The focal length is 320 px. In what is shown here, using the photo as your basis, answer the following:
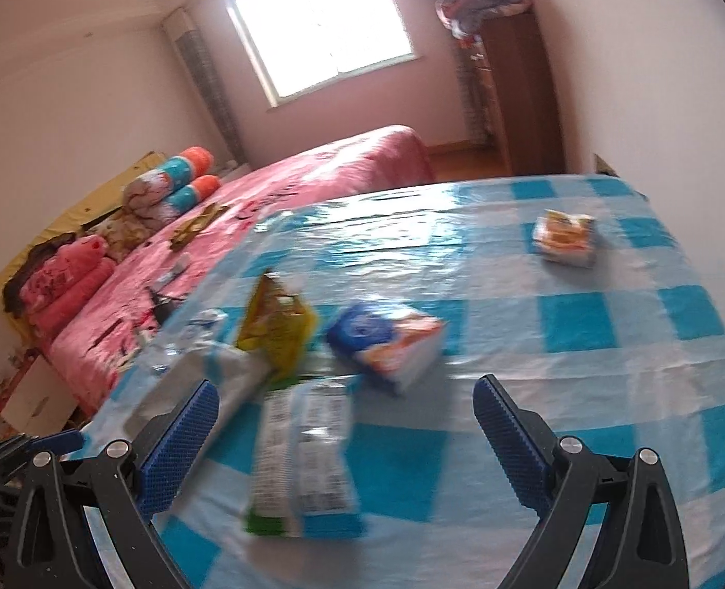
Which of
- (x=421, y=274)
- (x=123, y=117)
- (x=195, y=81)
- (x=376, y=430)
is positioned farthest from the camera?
(x=195, y=81)

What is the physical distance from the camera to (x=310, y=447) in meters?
0.15

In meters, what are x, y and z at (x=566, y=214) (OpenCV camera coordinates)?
(0.222, -0.086, 0.285)

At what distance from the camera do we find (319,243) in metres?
0.40

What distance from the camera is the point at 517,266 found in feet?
0.82

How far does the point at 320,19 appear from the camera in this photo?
196.4 cm

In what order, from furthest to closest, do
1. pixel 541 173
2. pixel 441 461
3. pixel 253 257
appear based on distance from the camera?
pixel 541 173, pixel 253 257, pixel 441 461

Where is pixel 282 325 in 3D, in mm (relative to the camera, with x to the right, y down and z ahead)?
(-60, 24, 231)

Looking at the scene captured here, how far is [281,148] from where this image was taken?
9.229 ft

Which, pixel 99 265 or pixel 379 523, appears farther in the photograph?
pixel 99 265

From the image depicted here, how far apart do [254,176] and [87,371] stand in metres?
1.56

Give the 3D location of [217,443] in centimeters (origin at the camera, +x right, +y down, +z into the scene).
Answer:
(-10.8, 11.3, 20.3)

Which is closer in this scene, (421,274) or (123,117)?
(421,274)

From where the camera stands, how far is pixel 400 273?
0.30 m

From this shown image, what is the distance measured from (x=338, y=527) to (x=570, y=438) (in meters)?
0.12

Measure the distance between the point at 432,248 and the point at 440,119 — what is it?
2.48 metres

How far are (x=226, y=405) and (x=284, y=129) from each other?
10.010 ft

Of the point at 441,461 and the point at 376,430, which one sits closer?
the point at 441,461

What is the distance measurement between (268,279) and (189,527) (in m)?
0.21

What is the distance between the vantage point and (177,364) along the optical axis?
0.763 feet

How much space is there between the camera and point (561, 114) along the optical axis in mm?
1088

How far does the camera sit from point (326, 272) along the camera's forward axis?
0.34m

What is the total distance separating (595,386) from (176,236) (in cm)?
135.6
